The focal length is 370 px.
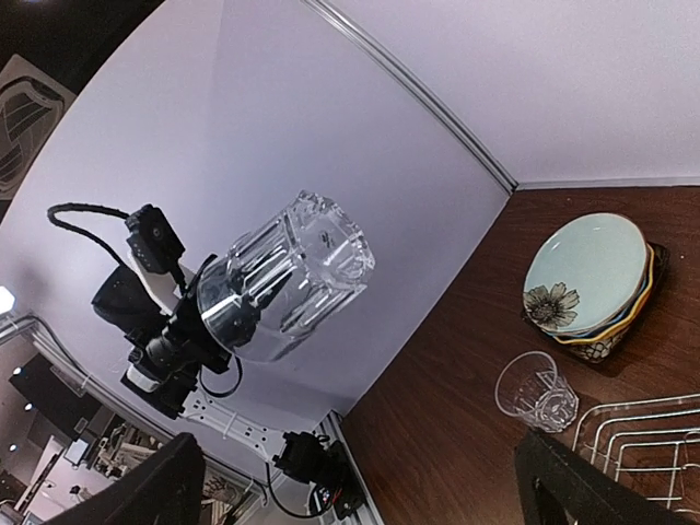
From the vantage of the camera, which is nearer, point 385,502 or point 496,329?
point 385,502

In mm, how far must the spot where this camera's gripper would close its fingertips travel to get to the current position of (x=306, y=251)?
116

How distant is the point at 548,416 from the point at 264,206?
25.27 inches

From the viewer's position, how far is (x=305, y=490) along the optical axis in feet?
2.29

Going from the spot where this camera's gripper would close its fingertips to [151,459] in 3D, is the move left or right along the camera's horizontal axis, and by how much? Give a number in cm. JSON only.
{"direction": "left", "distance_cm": 5.2}

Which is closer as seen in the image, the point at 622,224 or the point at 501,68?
the point at 622,224

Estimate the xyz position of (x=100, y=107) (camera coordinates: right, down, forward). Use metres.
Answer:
(-0.553, -0.330, 0.626)

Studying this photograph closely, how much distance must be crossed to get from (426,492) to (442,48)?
2.580 ft

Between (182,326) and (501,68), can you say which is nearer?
(182,326)

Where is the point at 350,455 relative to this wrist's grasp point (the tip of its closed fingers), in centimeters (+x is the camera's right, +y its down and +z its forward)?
(-1.1, 33.9, 58.6)

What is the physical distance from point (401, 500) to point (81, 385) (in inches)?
29.06

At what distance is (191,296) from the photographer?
0.27 meters

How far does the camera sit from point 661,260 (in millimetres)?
372

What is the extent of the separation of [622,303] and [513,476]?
25.2 cm

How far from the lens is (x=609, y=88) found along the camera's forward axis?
1.407 feet

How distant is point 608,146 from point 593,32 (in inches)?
8.87

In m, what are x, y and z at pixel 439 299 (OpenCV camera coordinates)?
(0.188, 0.088, 0.817)

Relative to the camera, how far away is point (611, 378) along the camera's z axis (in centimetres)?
36.4

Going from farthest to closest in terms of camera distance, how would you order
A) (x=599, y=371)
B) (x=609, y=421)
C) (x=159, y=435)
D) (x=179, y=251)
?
1. (x=159, y=435)
2. (x=599, y=371)
3. (x=609, y=421)
4. (x=179, y=251)

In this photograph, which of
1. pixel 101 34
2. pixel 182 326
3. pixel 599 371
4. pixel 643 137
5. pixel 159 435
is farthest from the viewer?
pixel 101 34

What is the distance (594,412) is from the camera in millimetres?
357

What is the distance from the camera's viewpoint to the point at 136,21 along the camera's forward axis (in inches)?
87.15

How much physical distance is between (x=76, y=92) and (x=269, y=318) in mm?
3064

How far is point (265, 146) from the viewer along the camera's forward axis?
0.74 m

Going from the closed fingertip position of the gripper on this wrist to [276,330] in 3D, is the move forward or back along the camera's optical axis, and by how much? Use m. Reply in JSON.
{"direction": "forward", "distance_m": 0.116}

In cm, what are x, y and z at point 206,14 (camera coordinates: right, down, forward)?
(-33.5, -55.1, 66.3)

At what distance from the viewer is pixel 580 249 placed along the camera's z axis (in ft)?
1.54
